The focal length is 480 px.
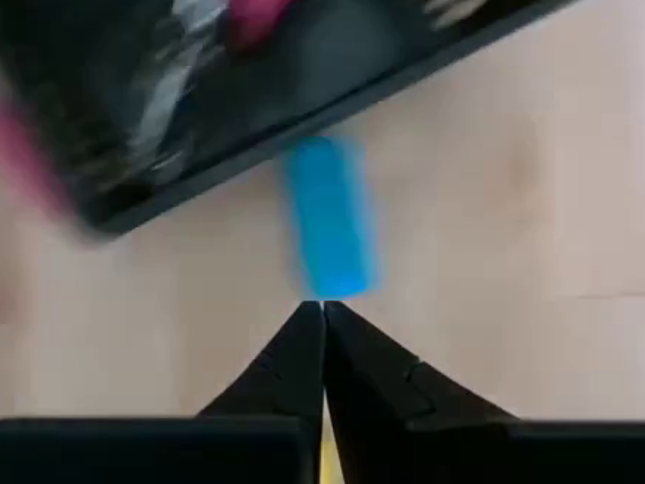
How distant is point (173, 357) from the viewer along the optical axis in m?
0.157

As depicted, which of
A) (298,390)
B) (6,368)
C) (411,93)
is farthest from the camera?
(411,93)

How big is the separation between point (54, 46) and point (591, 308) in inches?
8.66

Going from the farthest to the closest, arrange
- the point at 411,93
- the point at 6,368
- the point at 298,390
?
the point at 411,93, the point at 6,368, the point at 298,390

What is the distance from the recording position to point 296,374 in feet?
0.229

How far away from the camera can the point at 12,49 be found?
5.87 inches

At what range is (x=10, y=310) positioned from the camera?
146 mm

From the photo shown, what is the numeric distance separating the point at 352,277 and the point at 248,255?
0.121 ft

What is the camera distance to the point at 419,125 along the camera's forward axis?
0.609 ft

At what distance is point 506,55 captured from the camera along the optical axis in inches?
7.76

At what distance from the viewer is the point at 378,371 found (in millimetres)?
73

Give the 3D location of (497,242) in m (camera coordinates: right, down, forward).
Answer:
(0.066, 0.000, 0.189)

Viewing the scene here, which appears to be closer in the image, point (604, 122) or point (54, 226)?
point (54, 226)

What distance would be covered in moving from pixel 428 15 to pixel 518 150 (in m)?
0.063

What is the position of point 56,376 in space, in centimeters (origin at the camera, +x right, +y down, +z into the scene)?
(-8.6, 4.4, 14.8)

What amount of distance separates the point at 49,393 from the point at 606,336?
0.205 meters

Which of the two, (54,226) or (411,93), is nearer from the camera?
(54,226)

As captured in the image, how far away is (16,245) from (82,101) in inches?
2.06

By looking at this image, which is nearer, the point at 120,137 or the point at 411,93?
the point at 120,137

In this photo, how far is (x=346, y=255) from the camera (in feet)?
0.553

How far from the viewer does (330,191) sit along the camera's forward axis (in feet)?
0.560

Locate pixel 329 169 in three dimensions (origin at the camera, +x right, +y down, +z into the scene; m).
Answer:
(0.002, -0.026, 0.171)

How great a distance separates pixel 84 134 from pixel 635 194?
21.4cm
